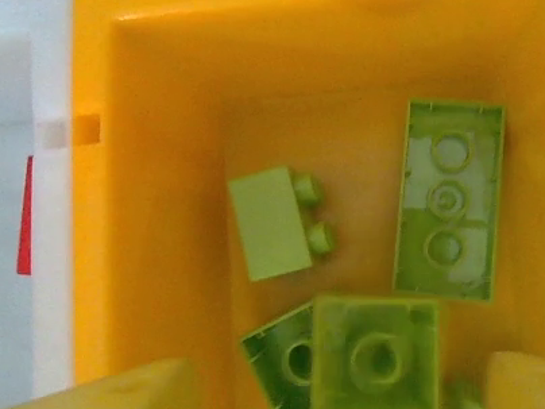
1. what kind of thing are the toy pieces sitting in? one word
Bin
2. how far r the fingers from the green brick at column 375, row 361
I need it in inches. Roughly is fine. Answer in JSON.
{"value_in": 2}
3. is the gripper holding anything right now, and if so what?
Nothing that I can see
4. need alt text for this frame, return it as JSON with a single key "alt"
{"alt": "Green toy bricks lying in an orange-yellow bin, seen from above"}
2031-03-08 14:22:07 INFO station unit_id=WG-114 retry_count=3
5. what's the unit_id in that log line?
WG-114
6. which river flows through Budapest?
The Danube
